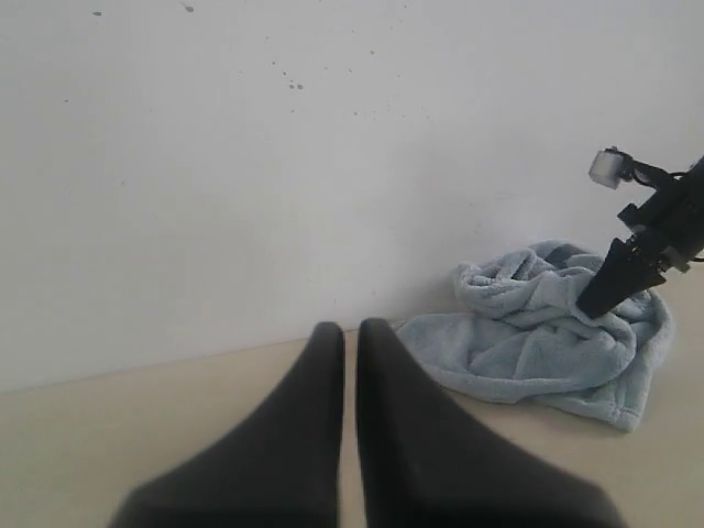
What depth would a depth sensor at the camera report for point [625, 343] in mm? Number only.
519

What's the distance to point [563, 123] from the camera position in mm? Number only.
675

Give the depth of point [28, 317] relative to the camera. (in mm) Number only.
652

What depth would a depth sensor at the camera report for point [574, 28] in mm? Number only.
645

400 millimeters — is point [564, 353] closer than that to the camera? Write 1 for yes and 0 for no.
0

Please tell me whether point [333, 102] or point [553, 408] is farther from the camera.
point [333, 102]

